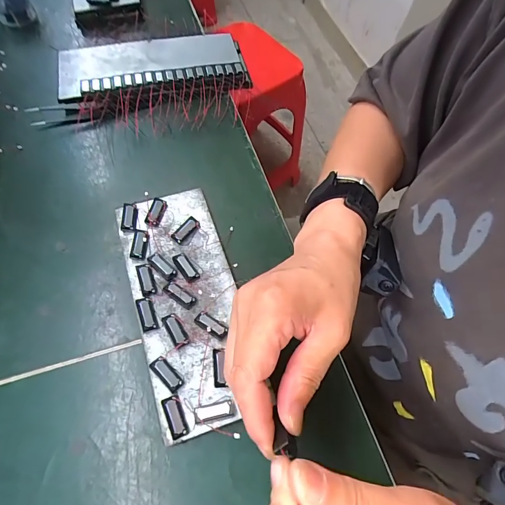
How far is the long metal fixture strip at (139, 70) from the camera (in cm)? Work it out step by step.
Edges: (58, 76), (239, 51)
Actual size: about 21.1 cm
Size in pixels = sqrt((239 - 58)^2 + (76 - 51)^2) = 183 px
Focal length: about 350 px
Distance from the camera = focal length * actual size / size in pixels = 350 * 21.1 / 183 = 40.4 cm
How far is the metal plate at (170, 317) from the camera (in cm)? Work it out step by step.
Edges: (166, 196), (218, 432)
Actual size: about 19.7 cm
Size in pixels = sqrt((218 - 166)^2 + (432 - 196)^2) = 242 px
Distance from the camera = focal length * actual size / size in pixels = 350 * 19.7 / 242 = 28.5 cm
